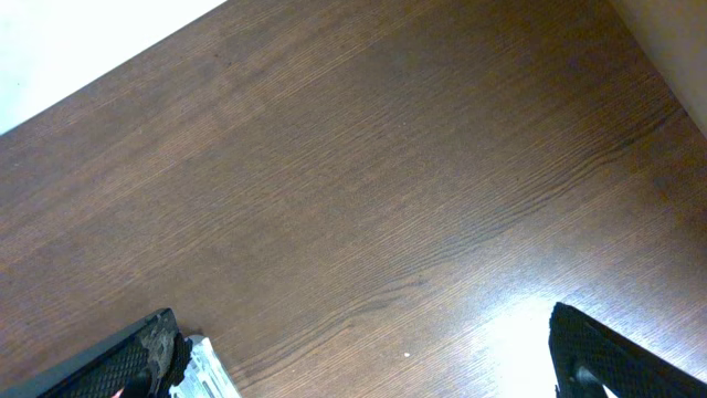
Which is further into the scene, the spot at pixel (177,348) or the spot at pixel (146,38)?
the spot at pixel (146,38)
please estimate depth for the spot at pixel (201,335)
40.7 centimetres
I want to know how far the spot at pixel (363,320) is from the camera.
41.3 centimetres
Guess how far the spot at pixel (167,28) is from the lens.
43.8 centimetres
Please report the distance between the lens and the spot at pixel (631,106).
42.6 centimetres
